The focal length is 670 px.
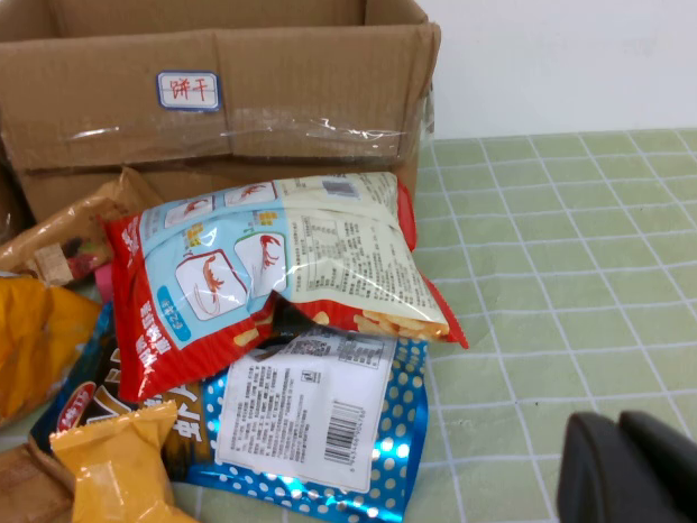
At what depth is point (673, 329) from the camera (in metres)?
0.49

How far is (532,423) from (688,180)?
342 mm

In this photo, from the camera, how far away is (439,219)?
584 millimetres

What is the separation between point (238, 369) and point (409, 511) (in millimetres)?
123

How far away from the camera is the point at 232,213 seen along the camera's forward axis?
1.268 feet

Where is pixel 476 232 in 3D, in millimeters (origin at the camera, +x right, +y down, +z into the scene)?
(108, -24, 571)

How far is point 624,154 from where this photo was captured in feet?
2.19

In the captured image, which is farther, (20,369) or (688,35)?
(688,35)

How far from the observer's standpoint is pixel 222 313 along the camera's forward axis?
35.9 cm

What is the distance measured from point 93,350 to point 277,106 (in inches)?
7.74

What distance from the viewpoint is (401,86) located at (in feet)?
1.43

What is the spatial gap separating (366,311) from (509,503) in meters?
0.14

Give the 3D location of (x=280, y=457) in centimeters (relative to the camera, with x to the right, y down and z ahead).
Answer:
(-3.8, 10.8, 37.2)

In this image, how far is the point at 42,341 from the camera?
39.7 cm

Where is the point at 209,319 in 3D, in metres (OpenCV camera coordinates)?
(-0.074, 0.031, 0.359)

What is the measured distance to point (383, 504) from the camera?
0.36 m

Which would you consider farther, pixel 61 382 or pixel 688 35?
pixel 688 35

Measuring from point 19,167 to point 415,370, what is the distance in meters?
0.29

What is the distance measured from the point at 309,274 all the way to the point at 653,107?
0.49 m

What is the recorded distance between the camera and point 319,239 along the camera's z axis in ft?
1.22

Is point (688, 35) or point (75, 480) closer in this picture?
point (75, 480)
